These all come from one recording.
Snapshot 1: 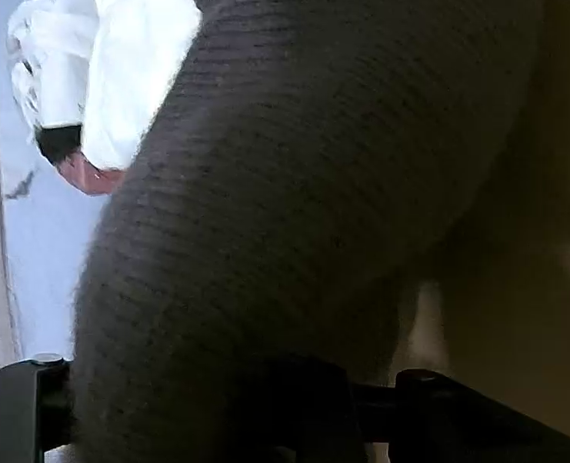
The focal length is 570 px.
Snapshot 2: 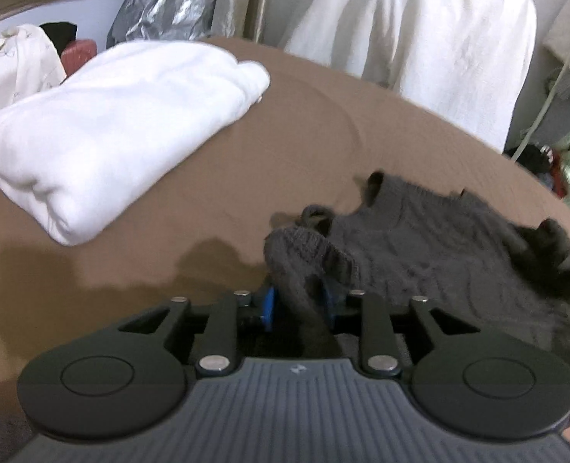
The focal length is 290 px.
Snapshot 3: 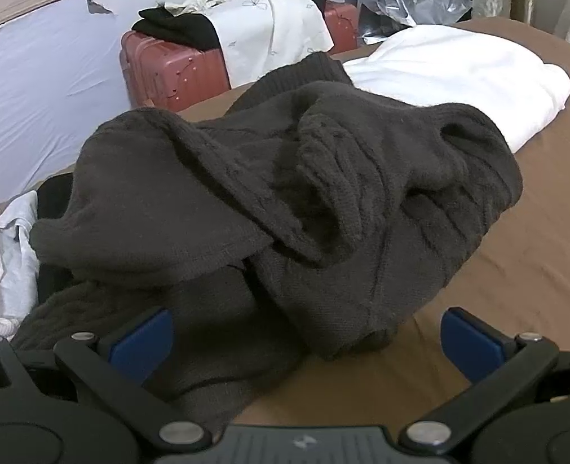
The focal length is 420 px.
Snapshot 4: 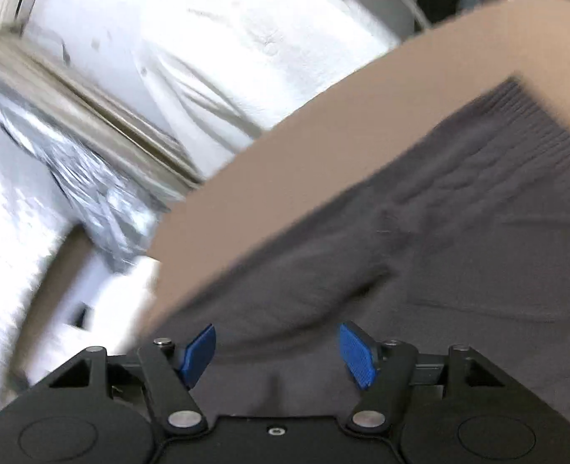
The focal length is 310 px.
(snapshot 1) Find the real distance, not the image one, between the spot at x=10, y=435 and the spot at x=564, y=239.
Approx. 17.2 cm.

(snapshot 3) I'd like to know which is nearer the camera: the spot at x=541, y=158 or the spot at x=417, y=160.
The spot at x=417, y=160.

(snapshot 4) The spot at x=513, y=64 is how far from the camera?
Approx. 23.5 cm.

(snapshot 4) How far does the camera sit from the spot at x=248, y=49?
Approx. 79.9 cm.

